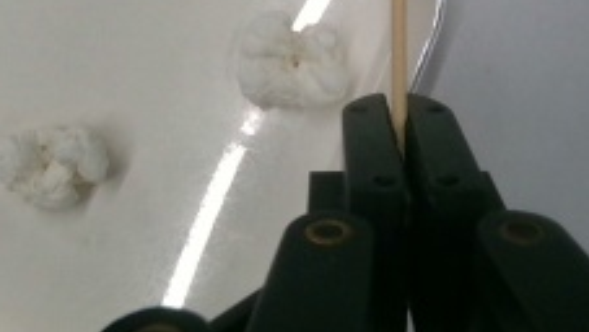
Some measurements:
Roughly how far is the spot at (289, 169) from the spot at (338, 294) in the actual scene? Answer: 85 mm.
The spot at (89, 143) is how far from the camera? Answer: 141 mm.
Report the depth value at the spot at (71, 278). Answer: 151 mm.
The spot at (338, 294) vs the spot at (154, 71), which is nearer the lens? Answer: The spot at (338, 294).
How far away from the viewer does the spot at (19, 92) sit? Answer: 155 mm.
What's the depth to the spot at (219, 219)? Answer: 147 mm.
